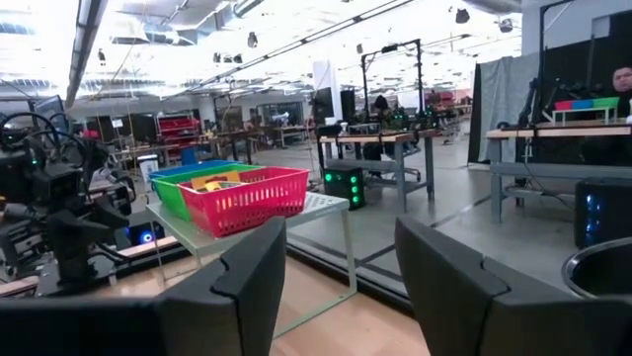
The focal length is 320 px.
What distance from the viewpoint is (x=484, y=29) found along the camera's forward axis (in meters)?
5.157

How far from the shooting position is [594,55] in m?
2.933

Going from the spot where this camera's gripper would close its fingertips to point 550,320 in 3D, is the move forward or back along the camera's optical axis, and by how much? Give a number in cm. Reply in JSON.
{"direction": "back", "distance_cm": 6.2}

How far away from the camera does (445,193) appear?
3996 mm

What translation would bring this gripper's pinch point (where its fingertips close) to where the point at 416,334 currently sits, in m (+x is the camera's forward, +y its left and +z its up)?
(0.292, -0.117, -0.180)

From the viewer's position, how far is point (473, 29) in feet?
16.840

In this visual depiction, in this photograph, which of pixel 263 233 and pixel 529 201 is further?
pixel 529 201

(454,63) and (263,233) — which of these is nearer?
(263,233)

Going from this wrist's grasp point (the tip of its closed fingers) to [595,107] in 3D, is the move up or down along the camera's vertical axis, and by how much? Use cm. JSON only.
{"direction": "up", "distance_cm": 51.3}

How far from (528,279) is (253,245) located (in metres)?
0.061

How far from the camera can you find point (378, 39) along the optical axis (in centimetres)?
523.9

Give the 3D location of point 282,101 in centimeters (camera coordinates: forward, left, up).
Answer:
(546.0, 54.0, 128.1)

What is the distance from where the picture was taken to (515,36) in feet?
16.889

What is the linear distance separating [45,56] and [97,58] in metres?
0.571

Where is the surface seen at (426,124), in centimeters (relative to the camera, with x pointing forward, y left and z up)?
(370.5, -128.9, 60.9)

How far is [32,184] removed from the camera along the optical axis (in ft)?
1.615

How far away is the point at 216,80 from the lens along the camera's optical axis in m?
5.148

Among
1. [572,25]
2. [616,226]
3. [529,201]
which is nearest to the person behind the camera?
[616,226]

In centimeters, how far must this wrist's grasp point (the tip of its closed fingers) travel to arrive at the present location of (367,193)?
433.7

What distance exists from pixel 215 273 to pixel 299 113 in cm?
548.5

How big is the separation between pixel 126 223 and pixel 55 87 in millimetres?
5263

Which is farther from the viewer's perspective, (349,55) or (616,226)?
(349,55)

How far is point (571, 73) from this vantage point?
314.6 centimetres

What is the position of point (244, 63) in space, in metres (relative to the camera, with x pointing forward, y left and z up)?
(5.155, 1.131, 1.817)

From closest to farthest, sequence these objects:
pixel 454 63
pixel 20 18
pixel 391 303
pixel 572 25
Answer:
pixel 391 303 < pixel 572 25 < pixel 20 18 < pixel 454 63

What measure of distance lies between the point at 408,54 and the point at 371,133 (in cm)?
137.7

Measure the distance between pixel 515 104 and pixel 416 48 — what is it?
6.568 ft
